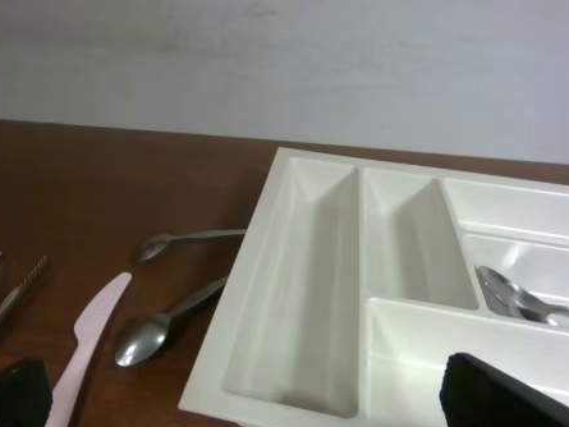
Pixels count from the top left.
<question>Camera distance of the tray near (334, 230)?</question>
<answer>0.431 m.</answer>
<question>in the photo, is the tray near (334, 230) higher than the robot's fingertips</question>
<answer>Yes.</answer>
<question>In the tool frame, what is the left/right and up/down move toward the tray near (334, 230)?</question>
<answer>Right by 0.088 m, then down by 0.117 m.</answer>
